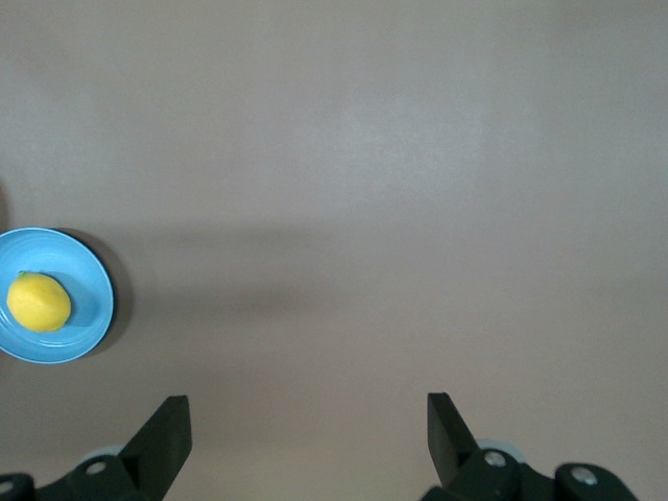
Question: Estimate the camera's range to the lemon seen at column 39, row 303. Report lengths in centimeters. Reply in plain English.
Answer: It's roughly 52.8 centimeters from the lens.

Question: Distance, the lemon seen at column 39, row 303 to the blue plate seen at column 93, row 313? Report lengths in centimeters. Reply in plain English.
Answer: Straight line: 7.2 centimeters.

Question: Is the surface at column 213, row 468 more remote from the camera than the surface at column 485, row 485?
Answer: Yes

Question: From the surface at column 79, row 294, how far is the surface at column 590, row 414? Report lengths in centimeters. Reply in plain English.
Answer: approx 80.0 centimeters

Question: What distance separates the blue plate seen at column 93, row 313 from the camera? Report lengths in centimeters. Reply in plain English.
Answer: Roughly 58.5 centimeters from the viewpoint.

